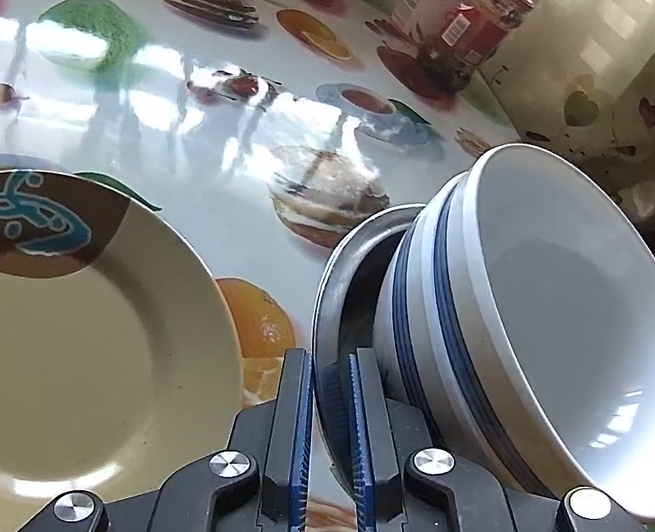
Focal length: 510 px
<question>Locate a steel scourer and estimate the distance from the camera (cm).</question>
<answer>I don't see the steel scourer anywhere in the frame.</answer>
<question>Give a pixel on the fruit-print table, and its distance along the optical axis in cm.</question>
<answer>(133, 80), 28 cm</answer>
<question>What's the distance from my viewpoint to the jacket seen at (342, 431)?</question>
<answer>I can't find the jacket in this picture.</answer>
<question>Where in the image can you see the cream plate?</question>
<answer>(34, 359)</answer>
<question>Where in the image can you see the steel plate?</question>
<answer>(348, 272)</answer>
